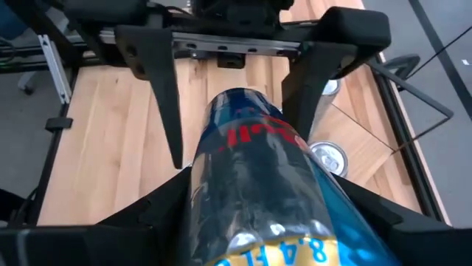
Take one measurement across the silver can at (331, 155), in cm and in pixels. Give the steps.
True size ≈ 5.1 cm
Opposite edges: (317, 141), (346, 171)
Size in pixels = sqrt((346 - 317)^2 + (171 - 141)^2) = 42 px
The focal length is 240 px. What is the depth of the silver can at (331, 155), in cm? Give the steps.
Depth = focal length * true size / size in pixels = 240 * 5.1 / 42 = 29.1 cm
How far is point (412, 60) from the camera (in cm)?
50.9
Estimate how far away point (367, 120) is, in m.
0.504
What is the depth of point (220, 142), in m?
0.085
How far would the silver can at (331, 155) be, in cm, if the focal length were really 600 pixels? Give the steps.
Depth = focal length * true size / size in pixels = 600 * 5.1 / 42 = 72.9 cm
